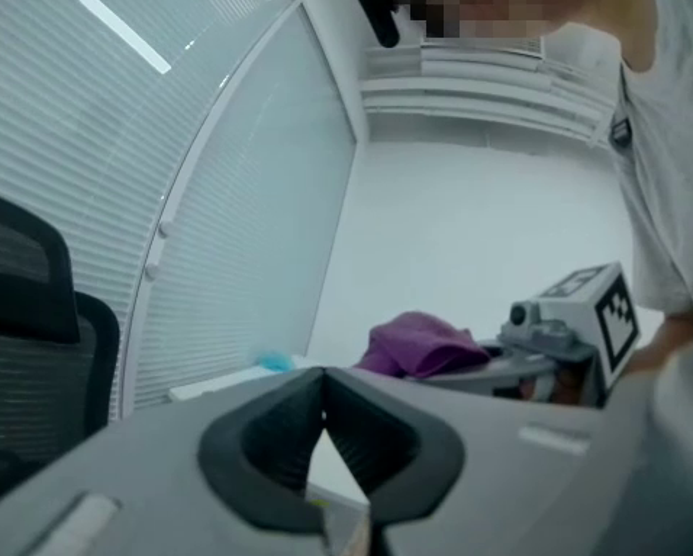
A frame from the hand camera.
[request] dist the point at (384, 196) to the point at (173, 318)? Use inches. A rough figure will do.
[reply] ~60 in.
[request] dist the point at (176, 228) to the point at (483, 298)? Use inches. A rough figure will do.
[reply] ~64 in.
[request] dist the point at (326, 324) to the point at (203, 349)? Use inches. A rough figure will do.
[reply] ~35 in.
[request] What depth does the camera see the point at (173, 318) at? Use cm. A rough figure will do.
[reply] ~49 cm.
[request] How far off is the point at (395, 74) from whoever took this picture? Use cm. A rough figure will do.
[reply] ~154 cm.
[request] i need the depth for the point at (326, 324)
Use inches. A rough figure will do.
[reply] ~56 in.
